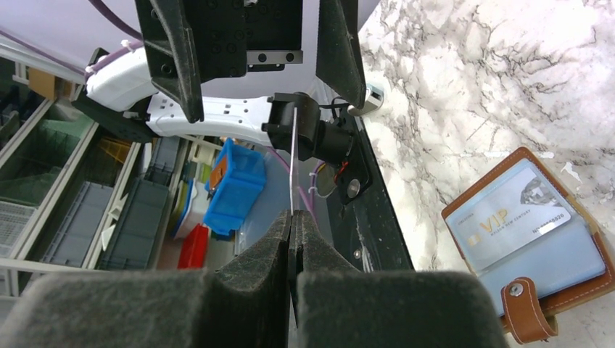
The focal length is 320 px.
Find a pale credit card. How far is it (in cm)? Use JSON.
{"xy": [519, 212], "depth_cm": 26.1}
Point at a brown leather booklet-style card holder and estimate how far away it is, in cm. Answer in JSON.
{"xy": [528, 318], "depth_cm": 18.5}
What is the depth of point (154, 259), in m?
1.829
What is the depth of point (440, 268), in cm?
32.2
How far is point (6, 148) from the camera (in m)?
1.847
